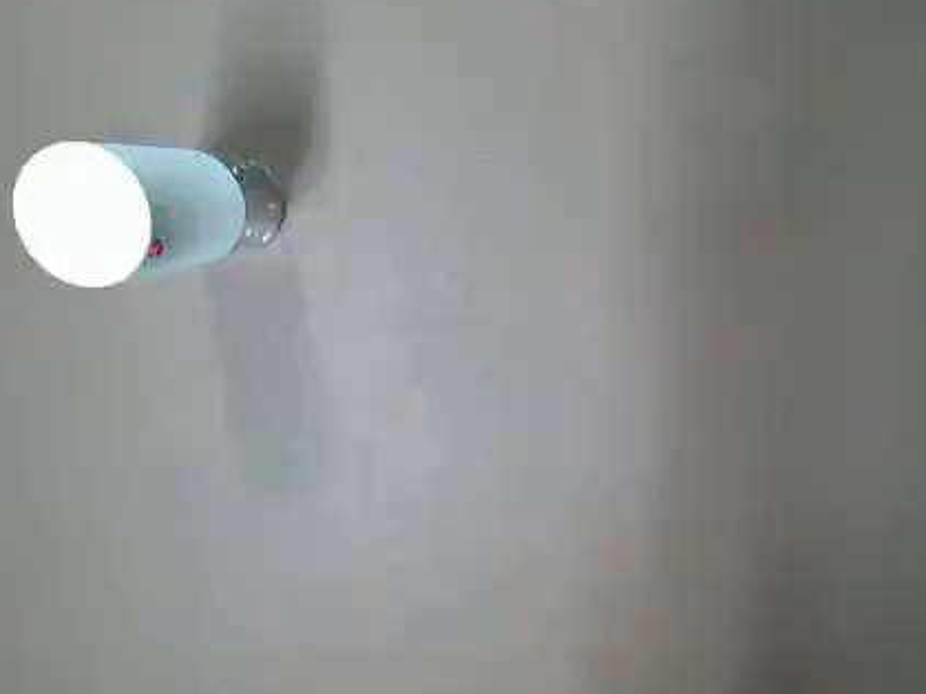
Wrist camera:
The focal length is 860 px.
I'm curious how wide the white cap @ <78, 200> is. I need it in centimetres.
About 5.9 cm

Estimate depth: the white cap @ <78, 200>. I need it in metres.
About 0.356 m

